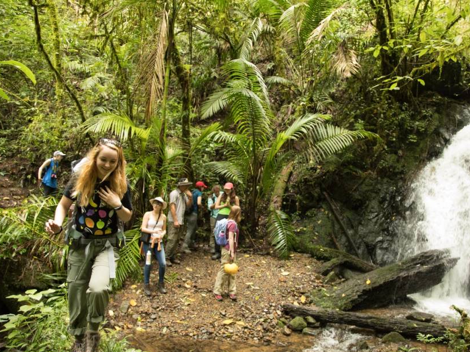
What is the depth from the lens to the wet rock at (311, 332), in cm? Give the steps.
Edge pixels: (302, 330), (320, 332)
True size across the line of sight ≈ 29.8 cm
Apparent size = √((320 - 302)² + (332 - 330)²) = 18 px
Focal length ≈ 360 px
Depth = focal length · true size / apparent size = 360 · 29.8 / 18 = 596.0 cm
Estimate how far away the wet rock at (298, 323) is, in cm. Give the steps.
Edge pixels: (287, 324), (307, 324)
True size across the line of sight ≈ 33.1 cm
Apparent size = 307 - 287 = 20 px
Depth = focal length · true size / apparent size = 360 · 33.1 / 20 = 595.8 cm
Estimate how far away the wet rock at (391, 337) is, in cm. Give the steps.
Edge pixels: (381, 339), (404, 339)
True size across the line of sight ≈ 35.2 cm
Apparent size = 404 - 381 = 23 px
Depth = focal length · true size / apparent size = 360 · 35.2 / 23 = 551.0 cm
